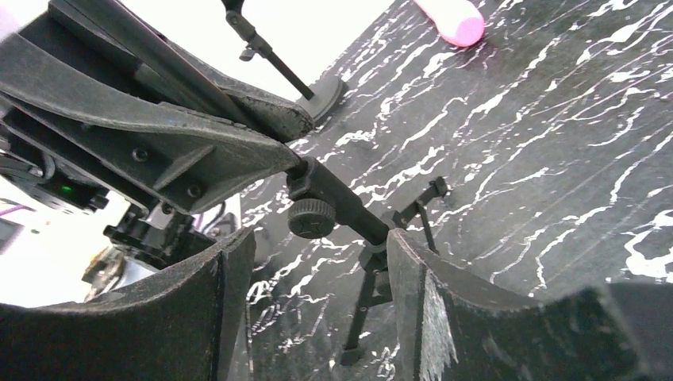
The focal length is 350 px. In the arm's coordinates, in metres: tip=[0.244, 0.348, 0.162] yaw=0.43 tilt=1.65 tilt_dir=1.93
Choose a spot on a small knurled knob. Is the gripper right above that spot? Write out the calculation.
Small knurled knob: pixel (312, 213)
Going straight down, the gripper lands at: (463, 341)
Error right in the image ≈ 0.001 m
Error up in the image ≈ 0.009 m
Image right, in the arm's axes = (cos(yaw), sin(yaw)) = (cos(0.43), sin(0.43)) = (0.909, 0.417)
Image up, in the arm's axes = (-sin(yaw), cos(yaw)) = (-0.417, 0.909)
Move = error right * image right + error up * image up = 0.001 * (0.909, 0.417) + 0.009 * (-0.417, 0.909) = (-0.003, 0.009) m
Target = tip + move = (0.244, 0.348) + (-0.003, 0.009) = (0.241, 0.357) m
Length of the move = sqrt((-0.003)^2 + 0.009^2) = 0.009 m
Lined up (within 0.02 m)? 0.009 < 0.02, so yes
